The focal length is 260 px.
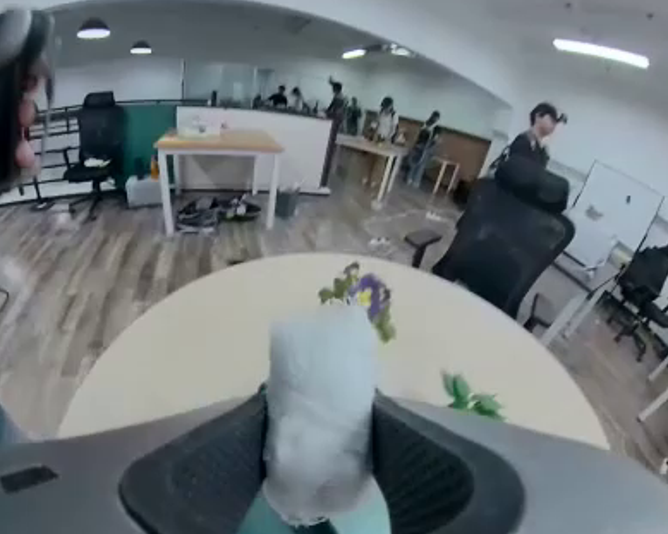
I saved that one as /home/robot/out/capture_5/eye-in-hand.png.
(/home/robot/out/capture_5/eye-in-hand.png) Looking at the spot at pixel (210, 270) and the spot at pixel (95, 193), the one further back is the spot at pixel (95, 193).
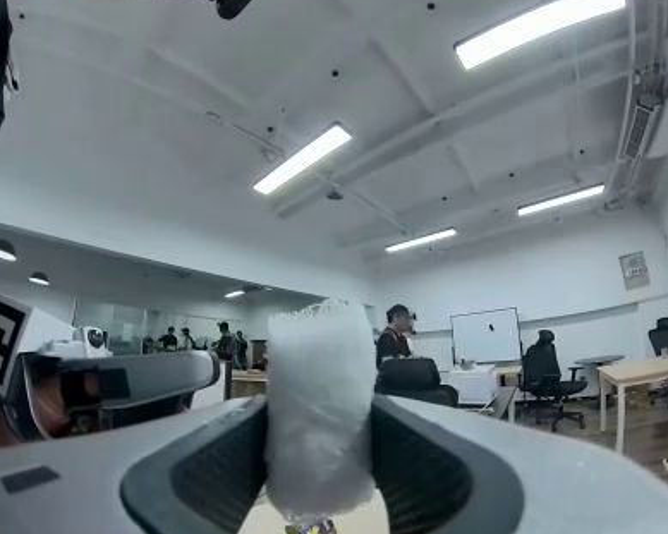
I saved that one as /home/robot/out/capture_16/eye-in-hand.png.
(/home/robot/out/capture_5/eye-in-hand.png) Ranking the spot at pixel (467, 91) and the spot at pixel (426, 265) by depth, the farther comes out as the spot at pixel (467, 91).
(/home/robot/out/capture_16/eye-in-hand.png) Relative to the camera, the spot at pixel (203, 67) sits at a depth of 2.0 m.
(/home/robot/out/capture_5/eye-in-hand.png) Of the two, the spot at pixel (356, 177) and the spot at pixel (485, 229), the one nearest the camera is the spot at pixel (485, 229).
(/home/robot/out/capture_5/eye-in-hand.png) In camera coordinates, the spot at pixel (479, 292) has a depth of 1.2 m.
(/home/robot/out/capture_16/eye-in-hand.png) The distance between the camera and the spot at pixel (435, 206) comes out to 4.2 m.
